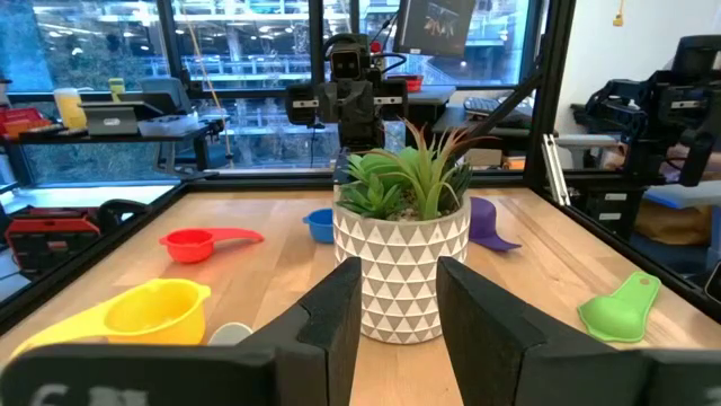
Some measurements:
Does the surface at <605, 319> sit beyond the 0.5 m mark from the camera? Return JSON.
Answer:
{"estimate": false}
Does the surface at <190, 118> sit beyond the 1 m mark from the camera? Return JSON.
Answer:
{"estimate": true}
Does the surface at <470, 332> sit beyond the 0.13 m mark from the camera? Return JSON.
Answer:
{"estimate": false}
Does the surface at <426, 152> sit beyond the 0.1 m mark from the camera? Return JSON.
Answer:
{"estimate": true}
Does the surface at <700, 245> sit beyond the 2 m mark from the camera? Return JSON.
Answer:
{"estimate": false}
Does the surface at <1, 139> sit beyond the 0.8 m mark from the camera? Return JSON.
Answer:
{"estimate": true}
